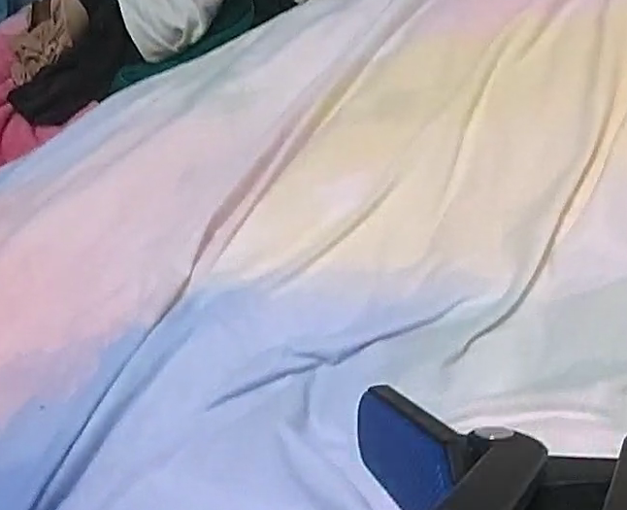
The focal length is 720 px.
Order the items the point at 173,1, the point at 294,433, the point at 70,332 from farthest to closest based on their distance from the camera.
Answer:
the point at 173,1, the point at 70,332, the point at 294,433

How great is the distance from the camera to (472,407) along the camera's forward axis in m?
0.290

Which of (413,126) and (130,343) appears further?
(413,126)

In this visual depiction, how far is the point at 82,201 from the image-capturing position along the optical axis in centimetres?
53.0

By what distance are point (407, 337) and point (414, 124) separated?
186 millimetres

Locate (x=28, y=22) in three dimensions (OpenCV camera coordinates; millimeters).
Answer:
(-590, -494, 1383)

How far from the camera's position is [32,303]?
464 mm

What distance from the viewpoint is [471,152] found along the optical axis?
43.5cm

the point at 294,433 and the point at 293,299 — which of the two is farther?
the point at 293,299

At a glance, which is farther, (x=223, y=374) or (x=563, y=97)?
(x=563, y=97)

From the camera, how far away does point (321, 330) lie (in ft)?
1.206

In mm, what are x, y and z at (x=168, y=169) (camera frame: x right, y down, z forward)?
(-109, -65, 537)

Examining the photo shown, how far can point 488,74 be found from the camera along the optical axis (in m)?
0.486

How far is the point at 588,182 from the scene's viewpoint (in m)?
0.376

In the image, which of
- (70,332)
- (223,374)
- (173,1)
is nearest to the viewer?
(223,374)

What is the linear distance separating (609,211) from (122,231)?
0.324m

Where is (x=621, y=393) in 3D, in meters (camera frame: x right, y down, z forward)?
(0.126, 0.055, 0.268)

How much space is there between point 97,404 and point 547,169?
281 mm

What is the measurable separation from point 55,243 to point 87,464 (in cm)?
21.3

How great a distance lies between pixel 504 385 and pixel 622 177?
0.142 metres

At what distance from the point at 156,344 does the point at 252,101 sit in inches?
10.03

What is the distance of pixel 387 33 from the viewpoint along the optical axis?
58.5cm

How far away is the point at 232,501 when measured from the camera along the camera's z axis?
0.293 m
